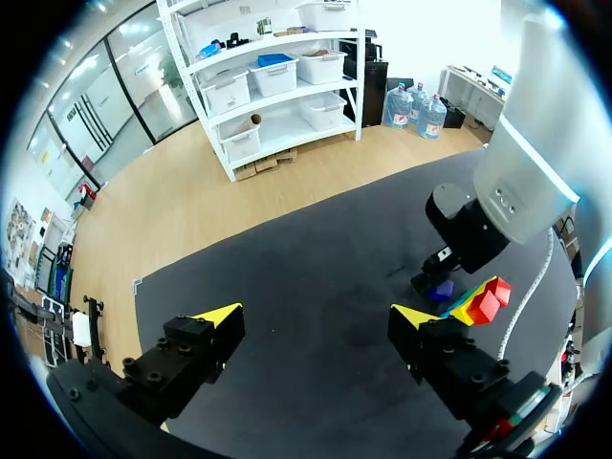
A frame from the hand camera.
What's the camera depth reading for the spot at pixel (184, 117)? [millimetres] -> approx. 2001 mm
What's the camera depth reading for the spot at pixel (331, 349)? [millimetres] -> approx. 263 mm
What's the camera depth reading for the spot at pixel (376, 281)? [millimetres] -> approx. 309 mm
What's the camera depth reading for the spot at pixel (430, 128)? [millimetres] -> approx. 1436 mm
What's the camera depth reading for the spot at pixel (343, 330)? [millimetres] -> approx. 276 mm
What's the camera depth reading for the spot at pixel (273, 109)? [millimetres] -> approx. 1499 mm
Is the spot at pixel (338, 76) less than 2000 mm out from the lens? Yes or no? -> yes
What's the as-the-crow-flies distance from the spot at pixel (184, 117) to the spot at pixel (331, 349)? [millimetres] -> approx. 3098 mm
